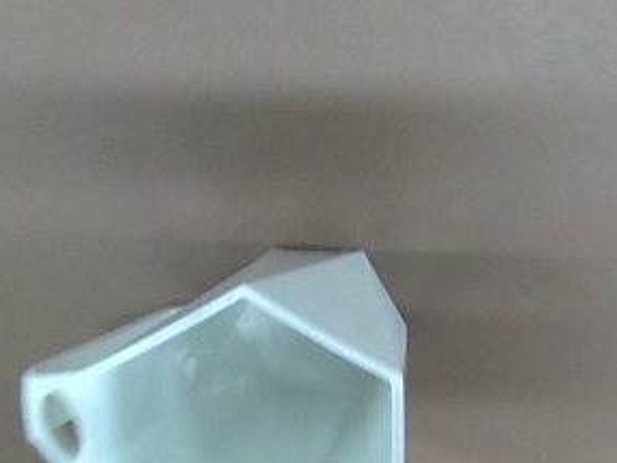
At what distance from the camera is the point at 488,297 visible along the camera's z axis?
0.956 ft

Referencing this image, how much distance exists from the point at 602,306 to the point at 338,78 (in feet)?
0.398

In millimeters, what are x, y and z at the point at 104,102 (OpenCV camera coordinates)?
(-69, -45, 303)

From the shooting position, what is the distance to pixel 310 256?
0.292m

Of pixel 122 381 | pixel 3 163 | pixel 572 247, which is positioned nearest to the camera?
pixel 122 381

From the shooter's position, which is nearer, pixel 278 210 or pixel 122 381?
pixel 122 381

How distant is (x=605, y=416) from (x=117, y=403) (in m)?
0.166

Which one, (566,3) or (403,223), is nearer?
(566,3)

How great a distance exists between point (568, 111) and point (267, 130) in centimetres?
10.3

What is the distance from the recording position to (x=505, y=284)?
28.9 centimetres

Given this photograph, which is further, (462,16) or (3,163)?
(3,163)

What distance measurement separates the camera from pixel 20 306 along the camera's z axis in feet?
1.068

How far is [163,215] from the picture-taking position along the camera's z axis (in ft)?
1.009

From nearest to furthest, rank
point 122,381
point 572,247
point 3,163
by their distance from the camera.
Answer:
point 122,381
point 572,247
point 3,163

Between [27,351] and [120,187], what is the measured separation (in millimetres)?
73

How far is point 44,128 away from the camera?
309mm

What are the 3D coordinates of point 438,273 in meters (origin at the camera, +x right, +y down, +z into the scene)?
(0.046, 0.015, 0.293)

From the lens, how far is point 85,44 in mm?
300

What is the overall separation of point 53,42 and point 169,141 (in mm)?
51

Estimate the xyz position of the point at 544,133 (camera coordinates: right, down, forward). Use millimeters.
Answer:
(80, -33, 276)

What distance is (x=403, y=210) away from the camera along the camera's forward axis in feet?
0.953

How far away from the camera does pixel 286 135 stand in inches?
11.54

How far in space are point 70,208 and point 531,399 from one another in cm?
17.8
